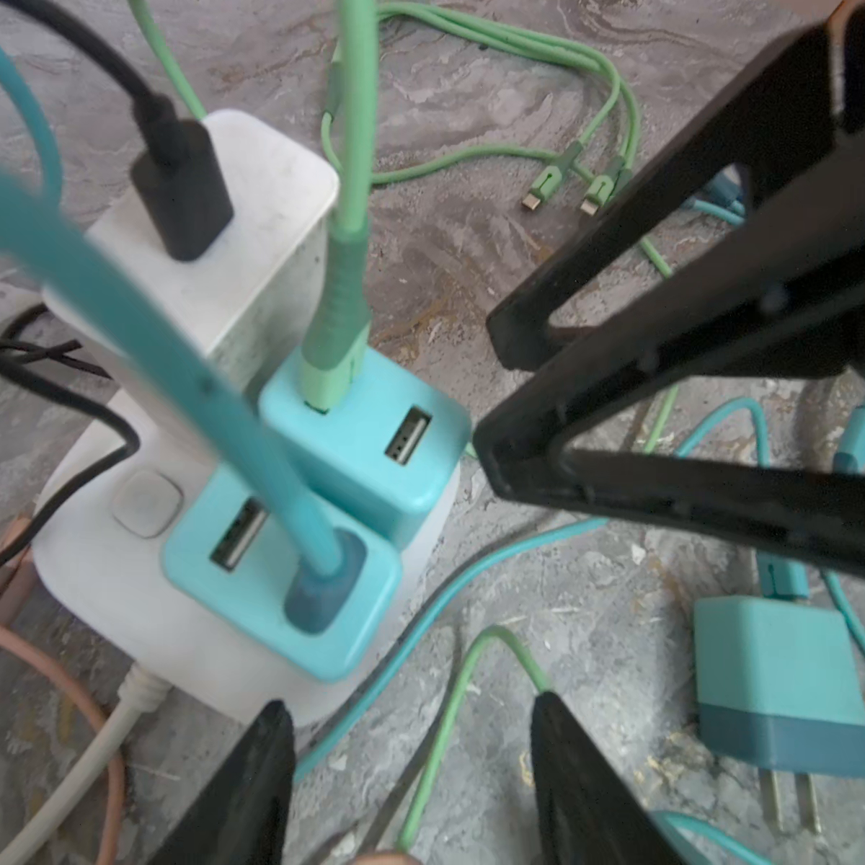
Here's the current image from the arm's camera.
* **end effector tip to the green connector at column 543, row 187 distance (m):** 0.20
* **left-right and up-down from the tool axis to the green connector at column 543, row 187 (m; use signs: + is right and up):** (0.06, 0.09)
